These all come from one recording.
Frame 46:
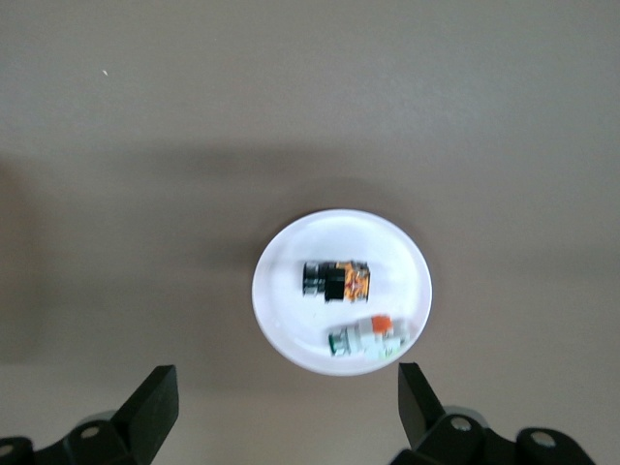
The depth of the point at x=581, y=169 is 35.5 centimeters.
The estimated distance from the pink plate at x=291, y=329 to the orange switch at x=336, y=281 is 8.9 centimeters.
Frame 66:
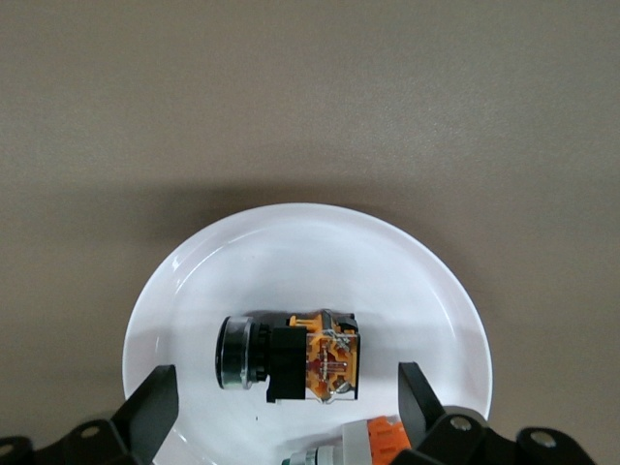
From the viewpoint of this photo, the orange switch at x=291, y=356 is 17.3 centimeters away.
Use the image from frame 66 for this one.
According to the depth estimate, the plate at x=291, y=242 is 18.7 centimeters from the camera.
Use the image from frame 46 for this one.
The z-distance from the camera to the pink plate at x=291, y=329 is 41.6 centimeters.
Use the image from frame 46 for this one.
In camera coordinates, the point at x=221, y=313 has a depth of 42.2 centimeters.
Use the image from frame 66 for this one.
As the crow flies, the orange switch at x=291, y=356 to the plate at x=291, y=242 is 5.4 centimeters.
